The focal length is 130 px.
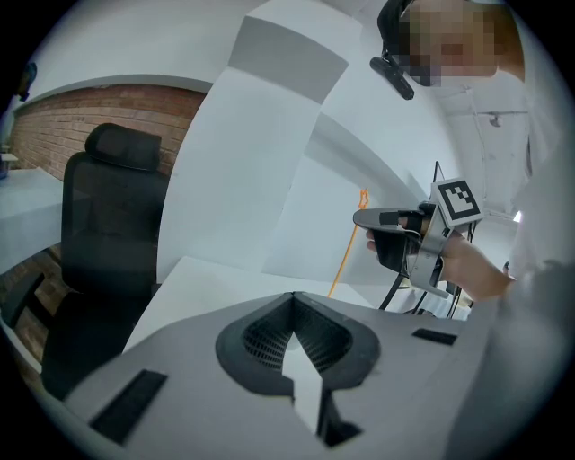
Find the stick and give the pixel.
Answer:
(349, 243)

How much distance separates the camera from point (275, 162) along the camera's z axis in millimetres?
435

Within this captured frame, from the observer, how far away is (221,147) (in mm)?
374

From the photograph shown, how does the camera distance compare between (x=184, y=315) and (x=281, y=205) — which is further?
(x=281, y=205)

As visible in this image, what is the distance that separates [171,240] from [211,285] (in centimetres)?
23.5

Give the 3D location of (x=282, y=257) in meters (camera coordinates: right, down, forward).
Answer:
(-0.036, 0.162, 0.726)

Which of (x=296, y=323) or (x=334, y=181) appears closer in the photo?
(x=296, y=323)

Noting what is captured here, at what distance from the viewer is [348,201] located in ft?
2.512

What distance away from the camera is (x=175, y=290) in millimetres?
253

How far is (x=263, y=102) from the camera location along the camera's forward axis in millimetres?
367

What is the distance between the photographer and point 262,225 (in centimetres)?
47.5

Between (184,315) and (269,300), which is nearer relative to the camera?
(269,300)

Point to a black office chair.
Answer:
(111, 234)

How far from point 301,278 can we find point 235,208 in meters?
0.580

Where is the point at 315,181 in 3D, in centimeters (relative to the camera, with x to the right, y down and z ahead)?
(13.7, -23.8, 67.6)

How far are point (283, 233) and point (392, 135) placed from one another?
2.831 ft

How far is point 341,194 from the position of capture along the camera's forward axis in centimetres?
74.1

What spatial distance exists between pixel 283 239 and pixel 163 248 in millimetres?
527

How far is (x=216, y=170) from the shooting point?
0.388 meters
